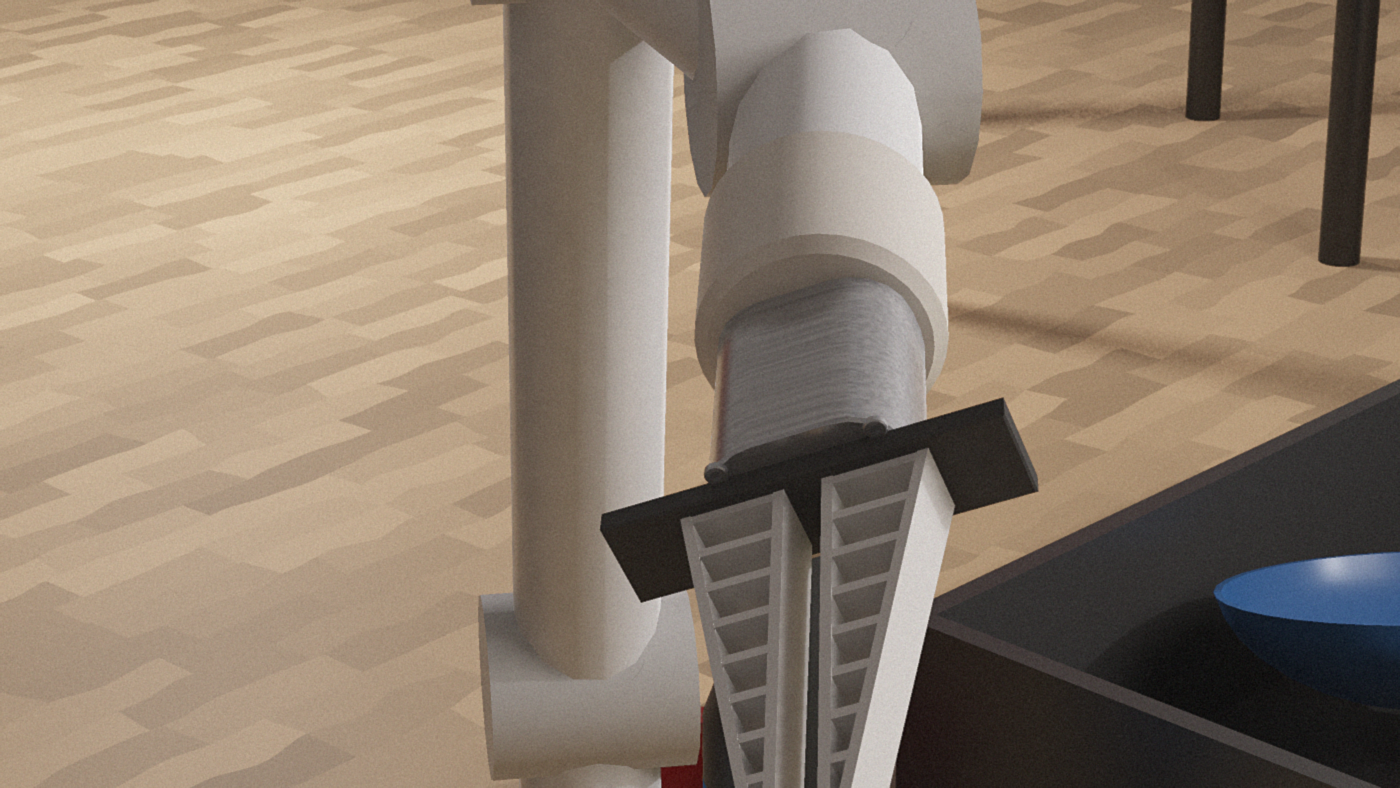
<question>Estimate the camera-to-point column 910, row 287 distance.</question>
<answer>~0.573 metres</answer>
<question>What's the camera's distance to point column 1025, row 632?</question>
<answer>~1.079 metres</answer>
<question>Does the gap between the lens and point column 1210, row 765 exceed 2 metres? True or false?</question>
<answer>false</answer>
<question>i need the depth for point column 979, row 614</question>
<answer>~1.053 metres</answer>
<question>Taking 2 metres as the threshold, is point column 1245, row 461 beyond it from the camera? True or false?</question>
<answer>false</answer>
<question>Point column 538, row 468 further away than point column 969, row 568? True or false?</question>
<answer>false</answer>
